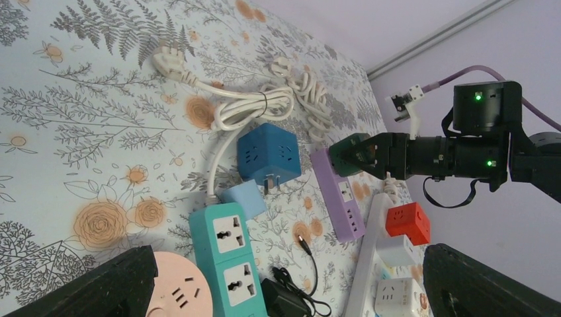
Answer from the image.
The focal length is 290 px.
Query: quick check: the spot at 362,176 or the spot at 346,281 closer to cam?
Result: Looks like the spot at 346,281.
Query: how far the spot at 174,291 from the spot at 212,102
Result: Looks like 23.4 cm.
Query: Check which of the spot at 21,126 and the spot at 212,102 is farther from the camera.
Result: I'd go with the spot at 212,102.
Query: how far is the spot at 51,146 from the spot at 241,253 in real life
Result: 19.2 cm
Query: closer one? the spot at 174,291 / the spot at 241,253
Result: The spot at 174,291, I think.
Query: Can you tell how far the spot at 51,146 is from the camera?
Result: Somewhere near 23.2 cm.
